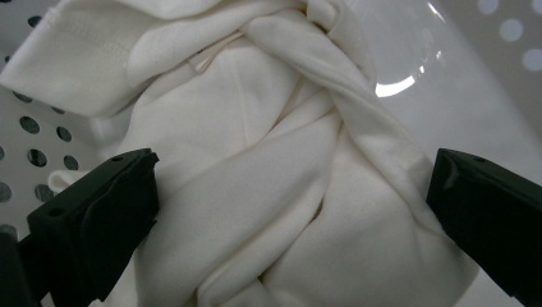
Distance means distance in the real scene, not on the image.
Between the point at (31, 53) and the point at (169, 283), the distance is 3.9in.
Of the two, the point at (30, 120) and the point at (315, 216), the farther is the point at (30, 120).
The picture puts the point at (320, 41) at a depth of 3.1in.
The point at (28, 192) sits 3.9in from the camera.
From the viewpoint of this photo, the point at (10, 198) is 3.7in away.
